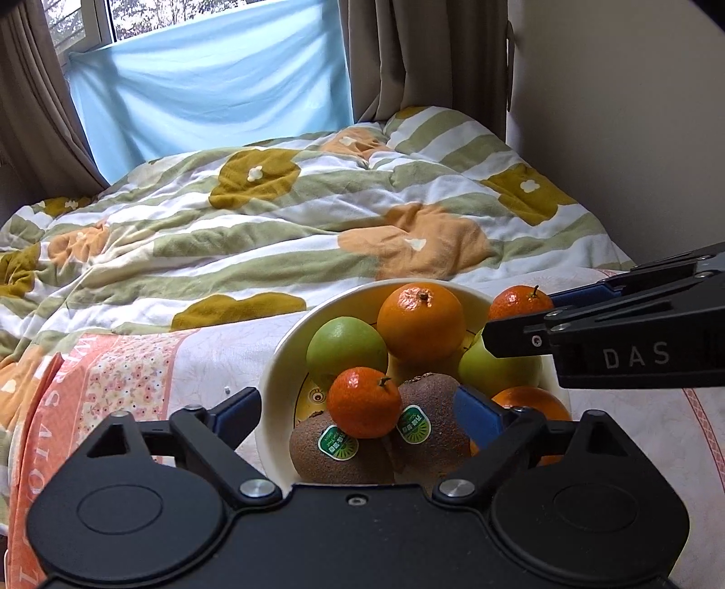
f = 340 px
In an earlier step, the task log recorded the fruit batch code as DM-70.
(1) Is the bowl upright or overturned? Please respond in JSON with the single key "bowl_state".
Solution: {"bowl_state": "upright"}
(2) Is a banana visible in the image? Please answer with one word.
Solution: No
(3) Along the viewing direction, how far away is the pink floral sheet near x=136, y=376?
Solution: 0.256 m
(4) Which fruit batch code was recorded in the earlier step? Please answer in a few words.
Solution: Batch code DM-70
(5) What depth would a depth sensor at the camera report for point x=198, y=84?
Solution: 1.006 m
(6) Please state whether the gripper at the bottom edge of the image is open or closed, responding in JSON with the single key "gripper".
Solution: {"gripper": "open"}
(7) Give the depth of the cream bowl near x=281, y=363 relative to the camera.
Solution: 0.222 m
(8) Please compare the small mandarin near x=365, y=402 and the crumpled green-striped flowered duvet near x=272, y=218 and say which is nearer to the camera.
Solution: the small mandarin
